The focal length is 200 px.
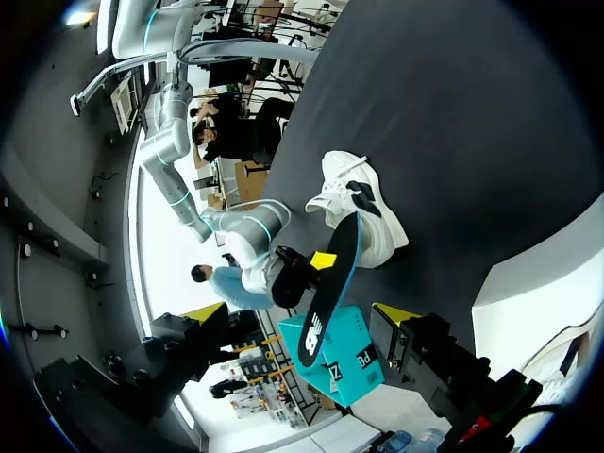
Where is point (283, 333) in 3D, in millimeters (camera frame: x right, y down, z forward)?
(-73, 450, 794)

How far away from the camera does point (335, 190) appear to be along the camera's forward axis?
395 millimetres

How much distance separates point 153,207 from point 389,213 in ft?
13.23

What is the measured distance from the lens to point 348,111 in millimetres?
411

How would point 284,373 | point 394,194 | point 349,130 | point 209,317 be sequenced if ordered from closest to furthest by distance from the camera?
point 209,317, point 394,194, point 349,130, point 284,373

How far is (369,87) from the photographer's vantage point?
1.095ft

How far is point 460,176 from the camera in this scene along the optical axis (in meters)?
0.23

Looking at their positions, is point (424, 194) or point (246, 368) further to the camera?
point (246, 368)

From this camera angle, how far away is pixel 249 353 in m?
2.41

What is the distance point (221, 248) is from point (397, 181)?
3.31 m

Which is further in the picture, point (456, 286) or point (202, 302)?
point (202, 302)

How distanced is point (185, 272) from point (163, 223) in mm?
1022

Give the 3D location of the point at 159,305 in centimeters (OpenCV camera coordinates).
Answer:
(-232.3, 122.7, 254.0)

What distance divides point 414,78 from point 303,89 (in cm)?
41.2

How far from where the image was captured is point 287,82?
129.7cm

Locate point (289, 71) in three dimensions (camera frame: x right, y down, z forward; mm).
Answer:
(-121, -1775, 1687)

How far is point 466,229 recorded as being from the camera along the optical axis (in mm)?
238

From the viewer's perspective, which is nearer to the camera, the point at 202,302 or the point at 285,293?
the point at 285,293

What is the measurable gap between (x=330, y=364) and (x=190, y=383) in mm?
3417

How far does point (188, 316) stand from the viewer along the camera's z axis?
2.85 inches

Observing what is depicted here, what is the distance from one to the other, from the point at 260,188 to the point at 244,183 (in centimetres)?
27.3

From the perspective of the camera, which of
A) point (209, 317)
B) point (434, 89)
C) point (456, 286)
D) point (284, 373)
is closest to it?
point (209, 317)

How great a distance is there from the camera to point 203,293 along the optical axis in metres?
2.88
